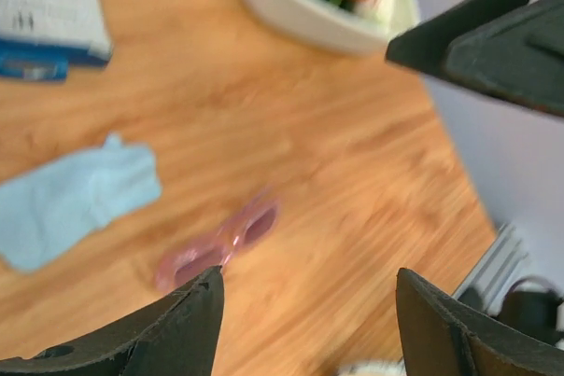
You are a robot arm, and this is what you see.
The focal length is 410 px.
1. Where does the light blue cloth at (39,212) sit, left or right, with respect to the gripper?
Left, that's it.
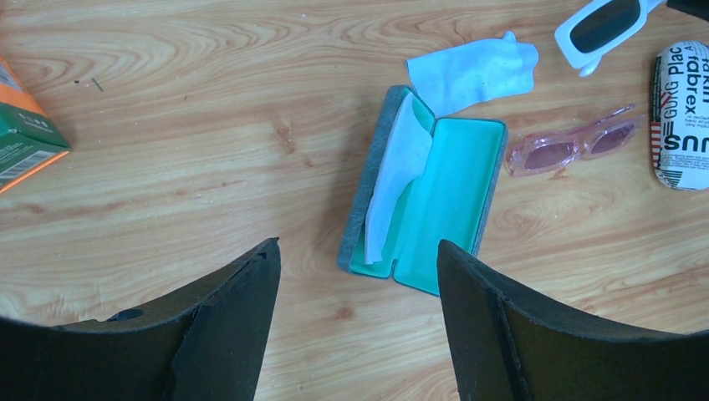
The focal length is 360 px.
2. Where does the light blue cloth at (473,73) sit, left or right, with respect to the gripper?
Right, that's it.
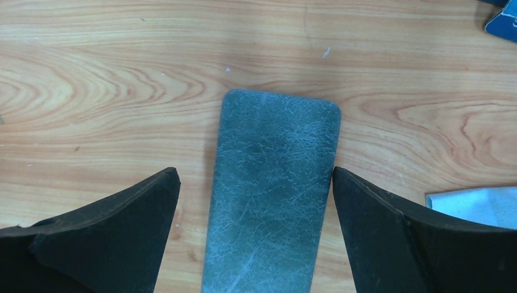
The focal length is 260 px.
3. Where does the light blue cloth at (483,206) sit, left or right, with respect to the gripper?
Right, that's it.
